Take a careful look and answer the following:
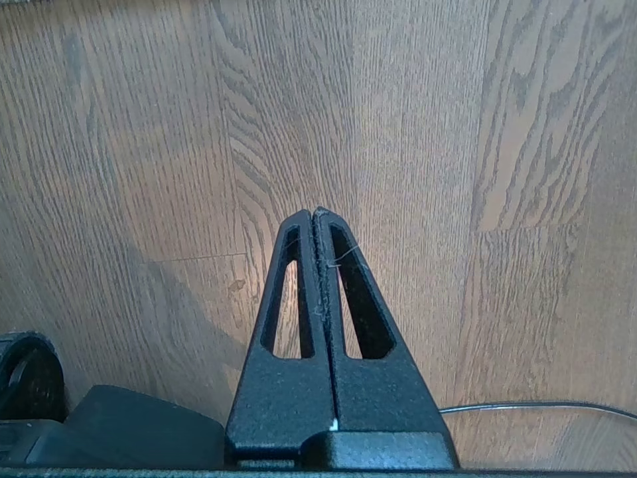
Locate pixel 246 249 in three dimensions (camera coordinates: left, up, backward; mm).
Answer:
(82, -13, -474)

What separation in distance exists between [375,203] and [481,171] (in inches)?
4.42

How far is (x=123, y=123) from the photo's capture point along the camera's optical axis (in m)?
0.409

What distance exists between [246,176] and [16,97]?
236mm

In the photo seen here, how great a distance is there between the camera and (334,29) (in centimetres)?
39.4

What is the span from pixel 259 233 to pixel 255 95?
0.145 m

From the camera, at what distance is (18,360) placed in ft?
1.418

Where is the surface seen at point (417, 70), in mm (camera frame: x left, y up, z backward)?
(-92, 159, -415)

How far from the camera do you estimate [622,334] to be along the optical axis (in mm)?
568

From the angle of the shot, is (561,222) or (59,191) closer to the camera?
(59,191)

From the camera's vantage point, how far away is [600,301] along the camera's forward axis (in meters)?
0.544

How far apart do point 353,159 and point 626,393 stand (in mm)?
500

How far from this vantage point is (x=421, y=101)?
42.6 centimetres

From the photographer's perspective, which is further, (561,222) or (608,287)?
(608,287)

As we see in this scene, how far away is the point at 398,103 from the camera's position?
425 millimetres

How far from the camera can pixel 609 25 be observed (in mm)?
418

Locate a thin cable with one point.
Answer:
[549,404]

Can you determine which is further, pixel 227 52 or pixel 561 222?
pixel 561 222
